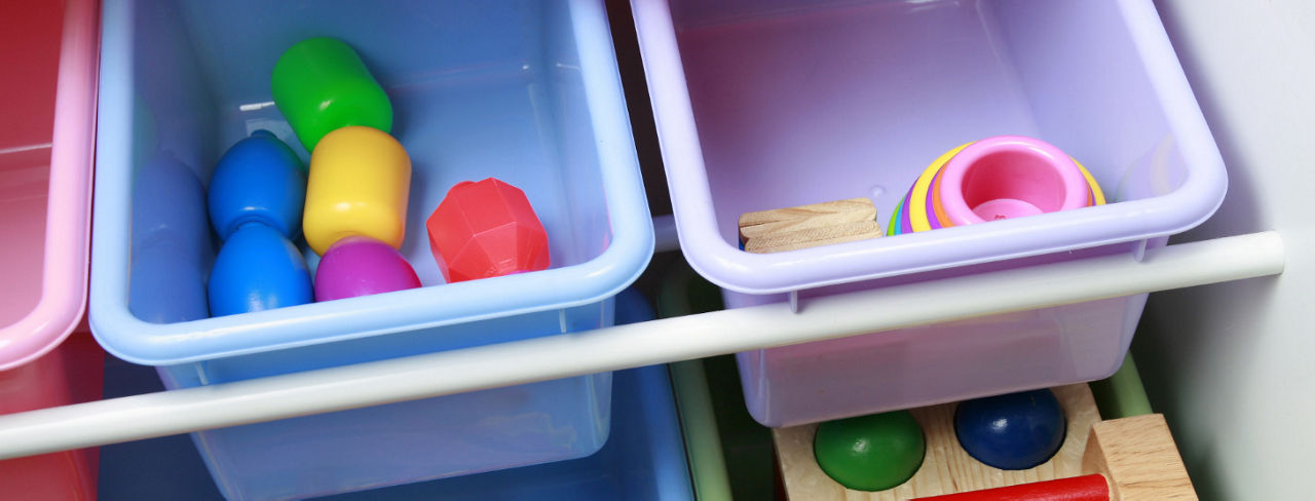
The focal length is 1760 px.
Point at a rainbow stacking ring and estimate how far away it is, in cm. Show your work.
Pixel: (996, 186)
Opposite edges: (898, 204), (1088, 172)
Size in pixels = √((1088 − 898)² + (204 − 172)²) = 193 px
True size ≈ 7.7 cm
Depth = focal length × true size ÷ size in pixels = 1760 × 7.7 ÷ 193 = 70.2 cm
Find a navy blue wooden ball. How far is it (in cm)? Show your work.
Pixel: (1011, 429)
Opposite edges: (954, 431), (1066, 426)
Size in pixels = √((1066 − 954)² + (431 − 426)²) = 112 px
True size ≈ 4.7 cm
Depth = focal length × true size ÷ size in pixels = 1760 × 4.7 ÷ 112 = 73.9 cm
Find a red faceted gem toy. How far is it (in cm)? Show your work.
Pixel: (485, 232)
Opposite edges: (425, 226), (548, 237)
Size in pixels = √((548 − 425)² + (237 − 226)²) = 123 px
True size ≈ 4.9 cm
Depth = focal length × true size ÷ size in pixels = 1760 × 4.9 ÷ 123 = 70.1 cm
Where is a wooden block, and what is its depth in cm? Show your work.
Pixel: (813, 237)
Opposite edges: (745, 247), (879, 228)
Size in pixels = √((879 − 745)² + (247 − 228)²) = 135 px
True size ≈ 5.3 cm
Depth = focal length × true size ÷ size in pixels = 1760 × 5.3 ÷ 135 = 69.1 cm
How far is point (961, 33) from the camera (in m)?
0.81
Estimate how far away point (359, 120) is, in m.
0.76
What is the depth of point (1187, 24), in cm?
70.9
